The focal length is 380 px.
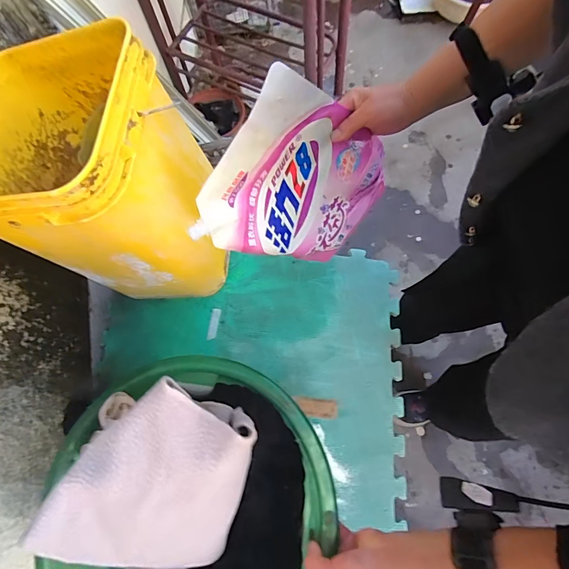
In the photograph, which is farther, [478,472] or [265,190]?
[478,472]

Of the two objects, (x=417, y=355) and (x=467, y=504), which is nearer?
(x=467, y=504)

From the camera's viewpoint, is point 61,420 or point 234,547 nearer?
point 234,547

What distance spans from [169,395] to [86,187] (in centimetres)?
22.9

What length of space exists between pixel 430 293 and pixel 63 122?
736 millimetres

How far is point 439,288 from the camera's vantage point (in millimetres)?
754

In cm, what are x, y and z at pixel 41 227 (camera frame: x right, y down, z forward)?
(-28.4, -6.6, 44.1)

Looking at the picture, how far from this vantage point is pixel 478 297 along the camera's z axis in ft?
2.395

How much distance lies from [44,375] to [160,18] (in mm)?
1116

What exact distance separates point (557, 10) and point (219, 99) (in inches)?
48.40

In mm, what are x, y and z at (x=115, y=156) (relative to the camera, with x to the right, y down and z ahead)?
(-187, -141, 417)

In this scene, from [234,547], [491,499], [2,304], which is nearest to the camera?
[491,499]

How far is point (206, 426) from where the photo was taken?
35.9cm

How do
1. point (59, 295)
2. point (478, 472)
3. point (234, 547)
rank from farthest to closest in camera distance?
point (478, 472) → point (59, 295) → point (234, 547)

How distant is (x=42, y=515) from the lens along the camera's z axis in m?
0.348

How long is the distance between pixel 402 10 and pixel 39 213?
1.830m

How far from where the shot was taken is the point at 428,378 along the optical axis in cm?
118.1

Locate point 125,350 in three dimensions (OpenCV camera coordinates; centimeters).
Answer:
(-29.6, 12.4, 70.2)

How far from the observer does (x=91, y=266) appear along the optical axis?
560 millimetres

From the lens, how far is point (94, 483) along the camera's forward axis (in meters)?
0.349

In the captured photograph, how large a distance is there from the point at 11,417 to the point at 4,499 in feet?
0.381

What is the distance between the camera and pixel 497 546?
1.098 ft

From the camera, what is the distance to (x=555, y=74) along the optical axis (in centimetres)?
25.0
